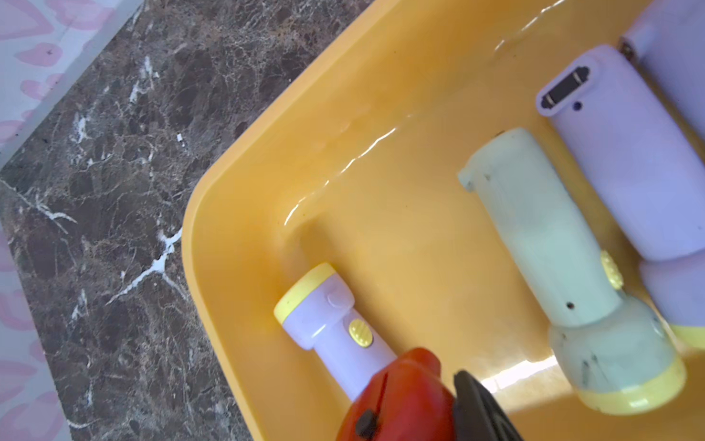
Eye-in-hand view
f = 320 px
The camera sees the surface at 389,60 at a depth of 6.5 in.
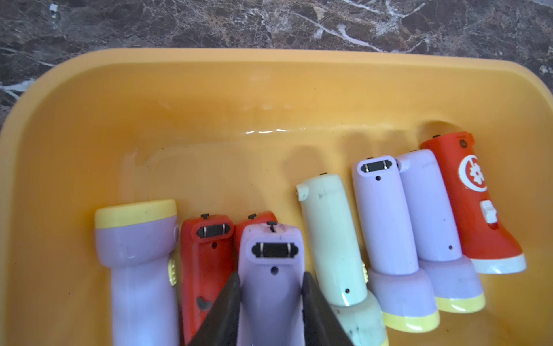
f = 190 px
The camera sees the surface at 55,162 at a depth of 4.0 in.
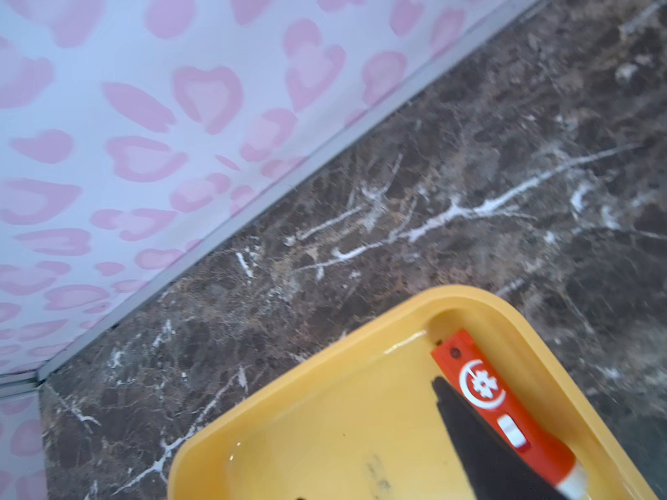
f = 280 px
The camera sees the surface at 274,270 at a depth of 14.2 in.
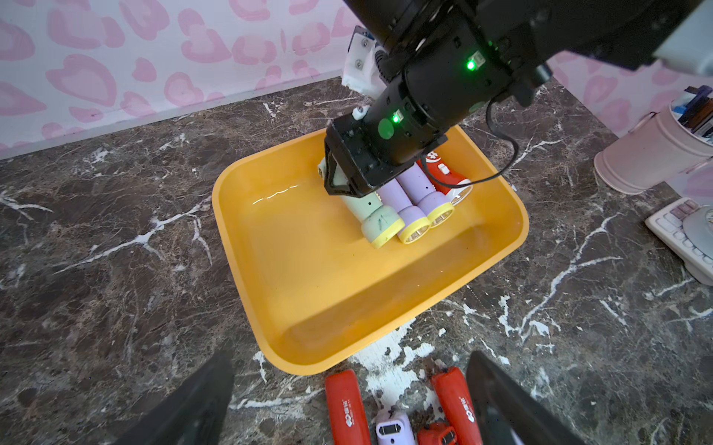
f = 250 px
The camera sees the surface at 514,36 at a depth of 4.6 in.
